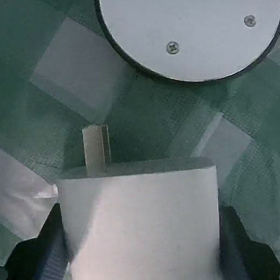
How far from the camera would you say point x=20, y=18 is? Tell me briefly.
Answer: About 12.1 cm.
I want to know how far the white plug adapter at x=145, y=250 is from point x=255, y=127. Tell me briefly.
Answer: I get 6.0 cm.
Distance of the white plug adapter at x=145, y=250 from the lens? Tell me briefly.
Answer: The depth is 10.0 cm.
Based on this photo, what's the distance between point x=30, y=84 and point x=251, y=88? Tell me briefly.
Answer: approx 8.4 cm
